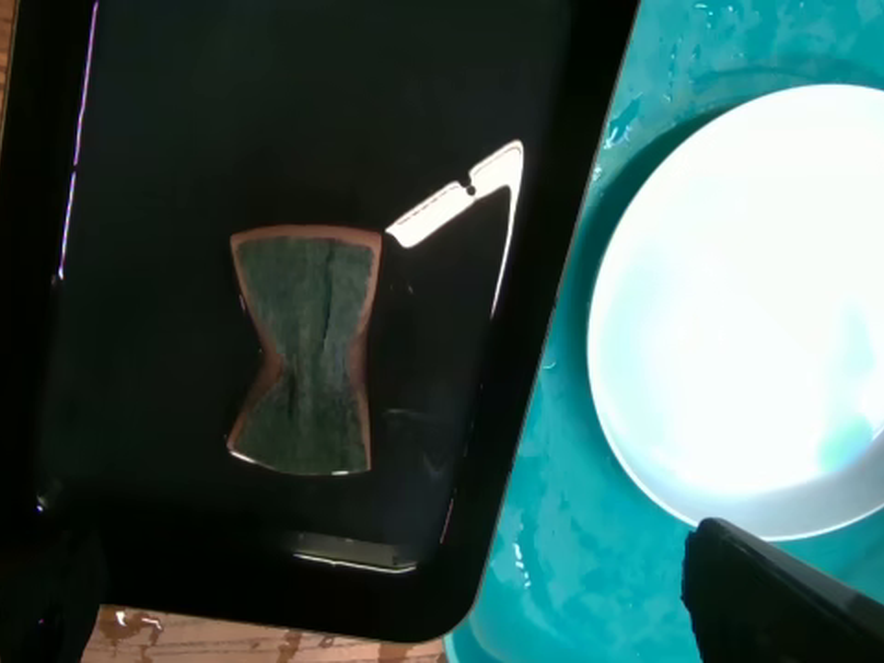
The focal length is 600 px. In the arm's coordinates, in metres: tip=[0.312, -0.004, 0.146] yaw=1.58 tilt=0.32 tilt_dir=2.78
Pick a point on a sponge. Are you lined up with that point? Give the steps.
Sponge: pixel (306, 350)
Going straight down, the gripper lands at: (353, 369)
Error right in the picture ≈ -0.017 m
Error up in the picture ≈ 0.007 m
Picture right, in the arm's axes = (cos(yaw), sin(yaw)) = (cos(1.58), sin(1.58)) = (-0.009, 1.000)
Picture up, in the arm's axes = (-sin(yaw), cos(yaw)) = (-1.000, -0.009)
Move = error right × picture right + error up × picture up = -0.017 × (-0.009, 1.000) + 0.007 × (-1.000, -0.009) = (-0.007, -0.017) m
Goal = tip + move = (0.312, -0.004) + (-0.007, -0.017) = (0.305, -0.021) m
Length of the move = √((-0.007)² + (-0.017)²) = 0.018 m
Lined up (within 0.02 m)? 0.018 < 0.02, so yes
